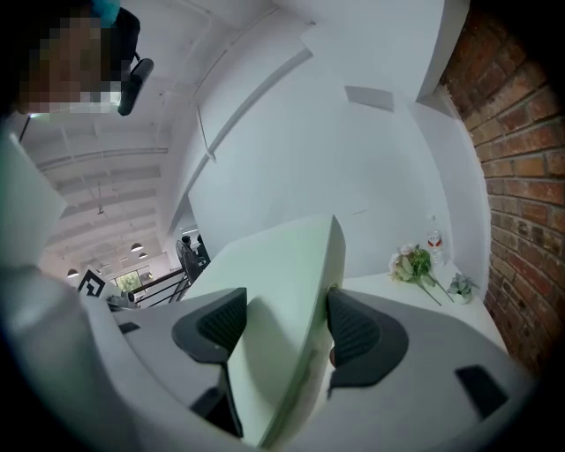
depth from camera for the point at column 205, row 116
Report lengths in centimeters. Looks like 115 cm.
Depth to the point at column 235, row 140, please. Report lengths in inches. That's 41 in.
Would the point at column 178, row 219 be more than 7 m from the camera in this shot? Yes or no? No
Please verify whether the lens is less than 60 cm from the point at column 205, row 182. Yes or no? No
